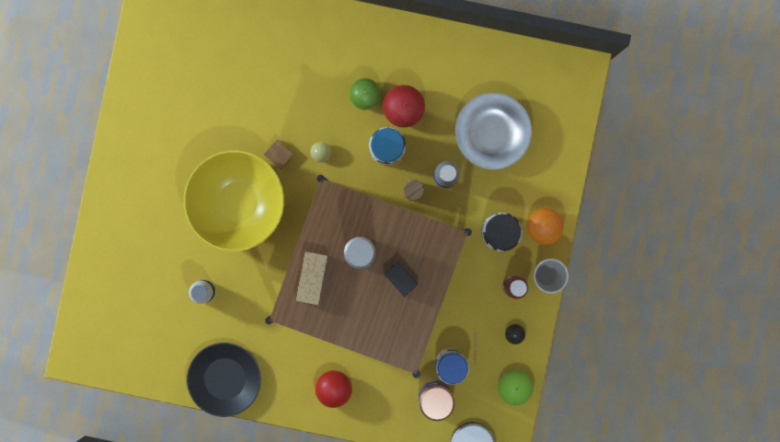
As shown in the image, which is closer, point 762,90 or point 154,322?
point 154,322

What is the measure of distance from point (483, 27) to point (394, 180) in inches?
13.47

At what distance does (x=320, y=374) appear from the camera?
10.480 ft

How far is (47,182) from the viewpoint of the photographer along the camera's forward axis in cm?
391.1

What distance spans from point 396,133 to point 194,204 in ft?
1.371

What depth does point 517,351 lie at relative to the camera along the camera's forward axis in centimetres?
319.5

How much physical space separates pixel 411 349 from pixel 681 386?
122.4cm

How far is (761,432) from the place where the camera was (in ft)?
12.815

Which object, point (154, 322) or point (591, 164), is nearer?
point (154, 322)

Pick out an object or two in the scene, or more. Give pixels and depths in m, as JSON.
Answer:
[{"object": "bowl", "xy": [493, 131], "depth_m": 3.195}, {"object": "ball", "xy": [320, 152], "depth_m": 3.158}]

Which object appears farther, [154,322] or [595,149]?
[595,149]

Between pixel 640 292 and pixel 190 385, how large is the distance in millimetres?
1229

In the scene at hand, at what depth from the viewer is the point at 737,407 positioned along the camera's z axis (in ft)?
12.817

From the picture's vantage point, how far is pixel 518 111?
3.177 meters

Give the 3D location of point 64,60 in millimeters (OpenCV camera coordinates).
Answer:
(-770, -380, 3914)

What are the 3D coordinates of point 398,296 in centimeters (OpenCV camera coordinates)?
(1.5, 13.2, 288.4)

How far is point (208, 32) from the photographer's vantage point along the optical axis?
10.500 ft

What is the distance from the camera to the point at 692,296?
3.909 meters
